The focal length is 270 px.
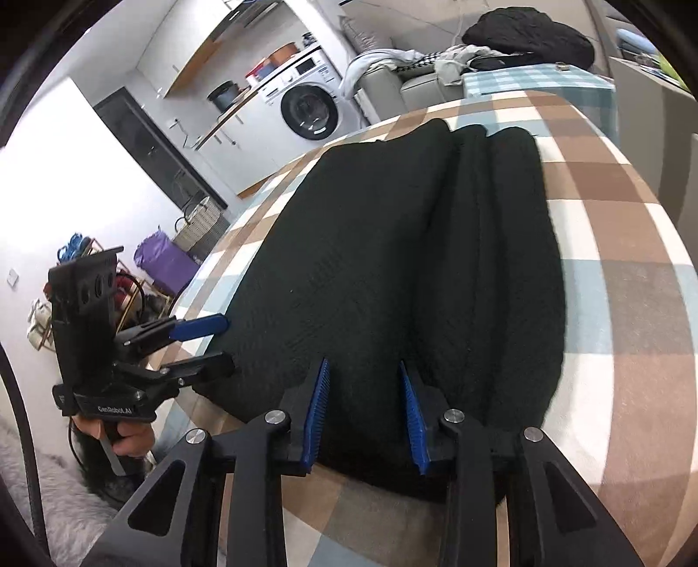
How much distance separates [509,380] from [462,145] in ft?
0.69

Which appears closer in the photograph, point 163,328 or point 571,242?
point 571,242

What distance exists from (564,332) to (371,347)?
0.09 meters

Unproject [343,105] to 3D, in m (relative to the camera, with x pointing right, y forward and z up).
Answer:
(-0.122, 1.543, 1.423)

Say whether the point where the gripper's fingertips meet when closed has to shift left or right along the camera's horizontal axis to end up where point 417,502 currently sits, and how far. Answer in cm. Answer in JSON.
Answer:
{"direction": "right", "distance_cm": 2.5}

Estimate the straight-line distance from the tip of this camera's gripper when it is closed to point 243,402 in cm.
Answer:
9.4

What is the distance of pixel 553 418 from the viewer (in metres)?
0.09

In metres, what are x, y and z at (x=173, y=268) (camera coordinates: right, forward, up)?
(-1.192, 1.386, 0.219)

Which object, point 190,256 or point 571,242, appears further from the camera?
point 190,256

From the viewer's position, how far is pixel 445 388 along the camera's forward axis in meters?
0.11

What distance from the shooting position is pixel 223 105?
5.890 feet

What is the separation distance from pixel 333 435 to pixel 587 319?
140mm

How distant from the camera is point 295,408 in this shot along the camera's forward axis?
0.08m

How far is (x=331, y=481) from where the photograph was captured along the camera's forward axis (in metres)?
0.12

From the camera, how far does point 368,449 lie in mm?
107

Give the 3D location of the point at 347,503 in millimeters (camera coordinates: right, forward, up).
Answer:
(-7, 107, -103)

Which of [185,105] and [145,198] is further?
[185,105]

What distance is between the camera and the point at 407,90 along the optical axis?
116.4 centimetres

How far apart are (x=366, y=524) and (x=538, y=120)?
41.8 centimetres

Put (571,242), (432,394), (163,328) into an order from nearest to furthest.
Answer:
(432,394), (571,242), (163,328)

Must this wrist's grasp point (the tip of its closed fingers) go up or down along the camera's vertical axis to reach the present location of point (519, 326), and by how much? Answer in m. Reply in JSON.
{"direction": "up", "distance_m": 0.025}

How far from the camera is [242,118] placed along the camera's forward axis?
1874 millimetres

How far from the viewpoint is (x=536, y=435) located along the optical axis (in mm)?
60

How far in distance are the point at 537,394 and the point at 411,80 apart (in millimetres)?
1798

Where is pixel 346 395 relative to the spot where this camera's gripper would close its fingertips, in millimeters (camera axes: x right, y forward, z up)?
(-8, -14, -6)

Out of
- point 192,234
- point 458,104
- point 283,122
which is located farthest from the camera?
point 283,122

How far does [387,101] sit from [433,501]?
1758mm
